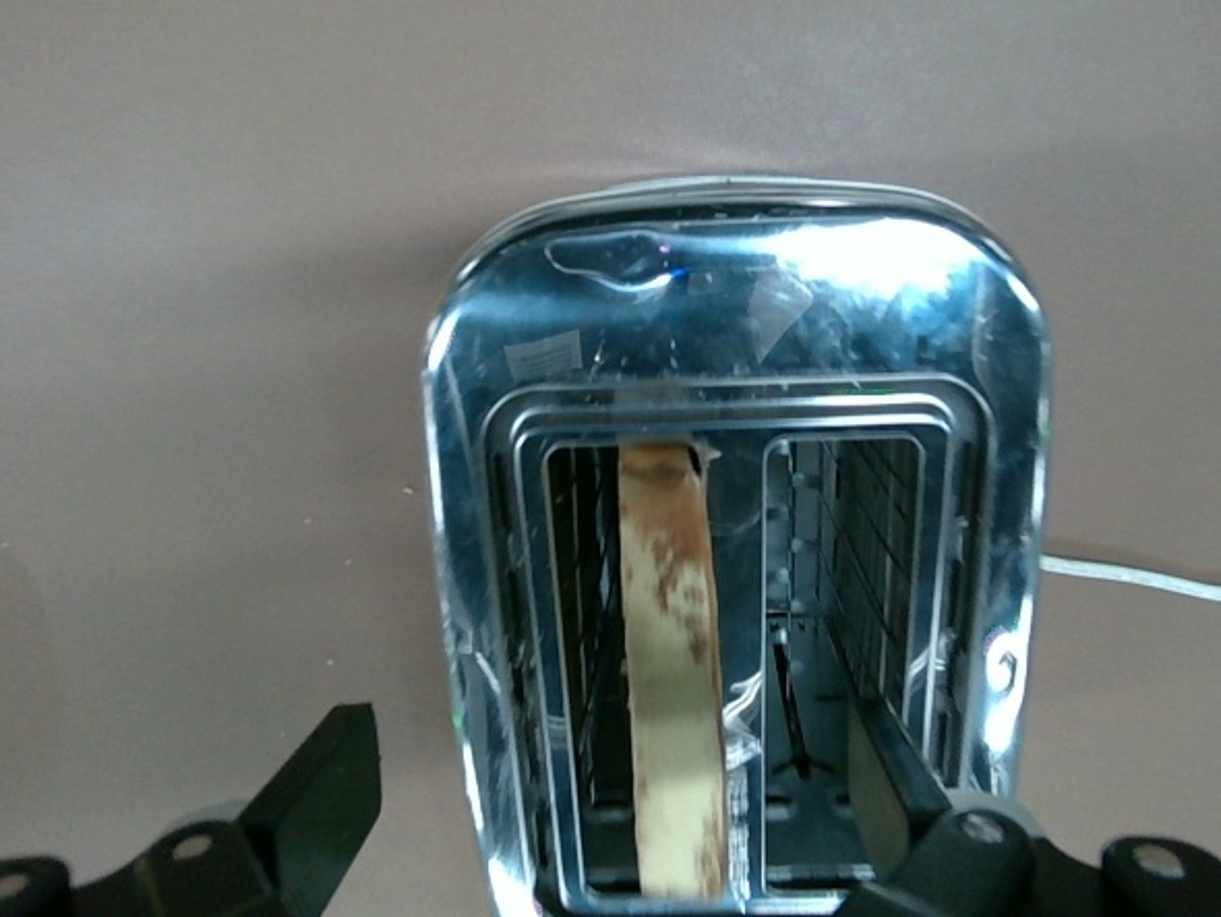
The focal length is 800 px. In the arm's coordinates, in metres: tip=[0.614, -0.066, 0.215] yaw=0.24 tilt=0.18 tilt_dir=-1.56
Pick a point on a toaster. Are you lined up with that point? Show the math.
Toaster: pixel (793, 369)
Spot straight below the gripper: (620, 673)
Error right in the picture ~ 0.038 m
Error up in the picture ~ 0.065 m
Picture right, in the arm's axes = (cos(yaw), sin(yaw)) = (cos(0.24), sin(0.24)) = (0.971, 0.238)
Picture up, in the arm's axes = (-sin(yaw), cos(yaw)) = (-0.238, 0.971)
Move = error right * picture right + error up * picture up = 0.038 * (0.971, 0.238) + 0.065 * (-0.238, 0.971) = (0.021, 0.072) m
New position = tip + move = (0.614, -0.066) + (0.021, 0.072) = (0.635, 0.006) m
Distance to move = sqrt(0.021**2 + 0.072**2) = 0.075 m
Lined up (within 0.02 m)? 0.075 >= 0.02, so no
